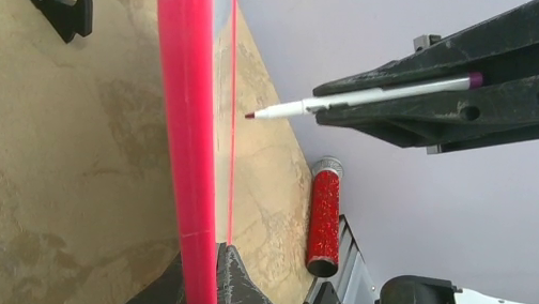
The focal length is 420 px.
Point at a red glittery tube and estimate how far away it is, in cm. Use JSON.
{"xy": [324, 223], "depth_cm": 57.3}
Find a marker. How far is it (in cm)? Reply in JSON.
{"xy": [464, 81], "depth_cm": 21.5}
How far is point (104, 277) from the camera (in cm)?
25.8
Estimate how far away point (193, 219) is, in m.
0.07
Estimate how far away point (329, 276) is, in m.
0.54
